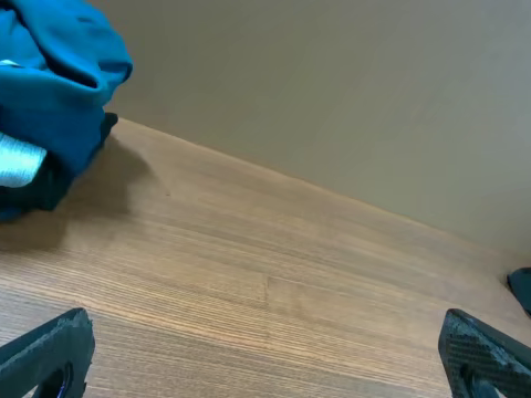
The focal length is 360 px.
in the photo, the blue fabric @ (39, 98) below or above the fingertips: above
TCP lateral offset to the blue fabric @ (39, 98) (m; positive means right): -0.18
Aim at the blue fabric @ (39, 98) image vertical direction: up
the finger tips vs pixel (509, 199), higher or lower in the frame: lower
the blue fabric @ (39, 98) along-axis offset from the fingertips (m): 0.22
